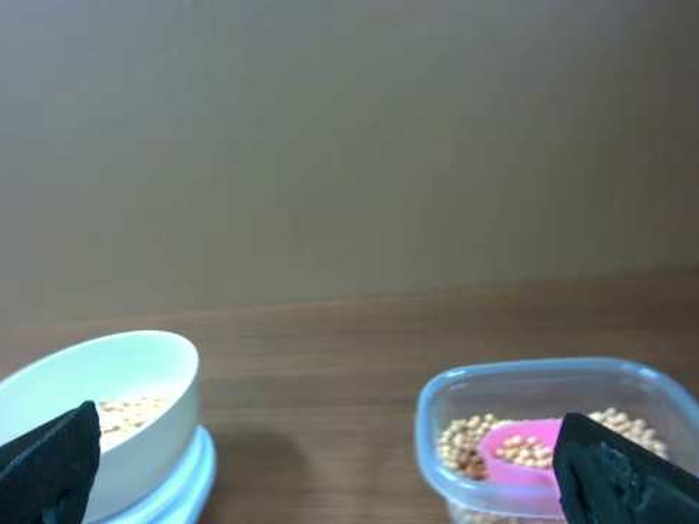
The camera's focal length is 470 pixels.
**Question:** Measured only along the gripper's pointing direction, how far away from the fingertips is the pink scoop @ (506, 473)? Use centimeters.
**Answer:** 11.5

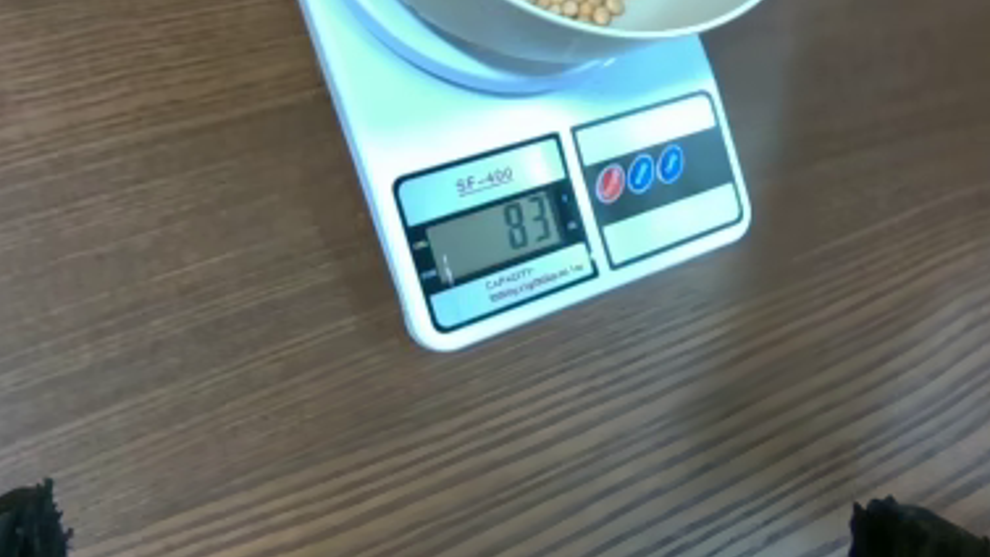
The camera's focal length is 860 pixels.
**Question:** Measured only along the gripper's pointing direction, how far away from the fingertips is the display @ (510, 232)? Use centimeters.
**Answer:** 20.1

